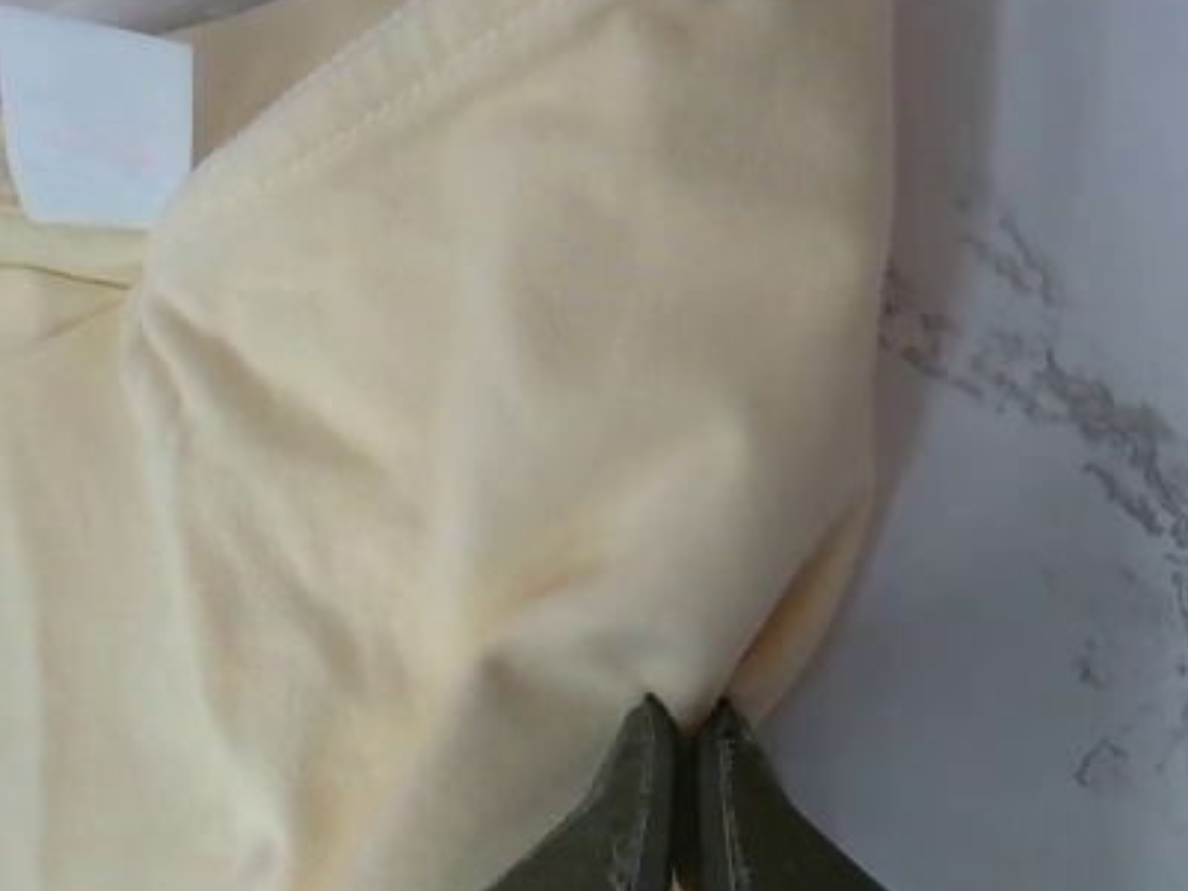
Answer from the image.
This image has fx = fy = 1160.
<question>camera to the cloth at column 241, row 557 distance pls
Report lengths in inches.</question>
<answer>6.4 in</answer>
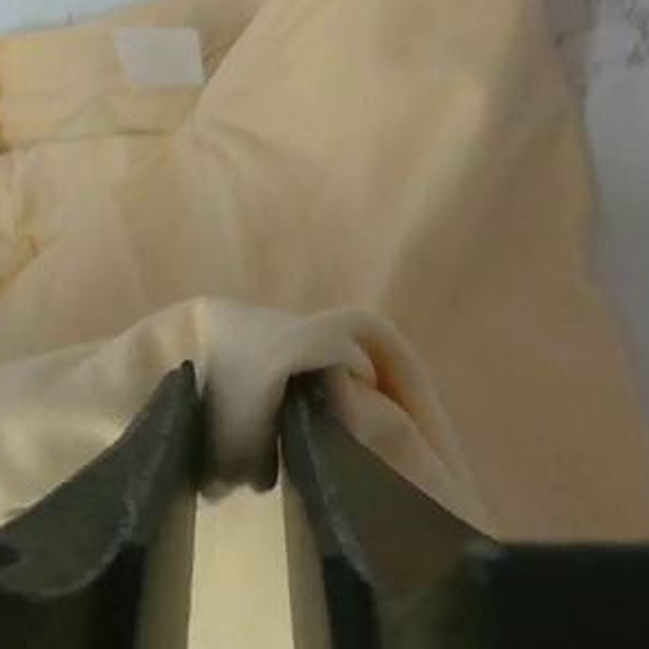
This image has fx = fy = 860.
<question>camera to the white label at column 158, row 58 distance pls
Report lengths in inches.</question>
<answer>10.2 in</answer>
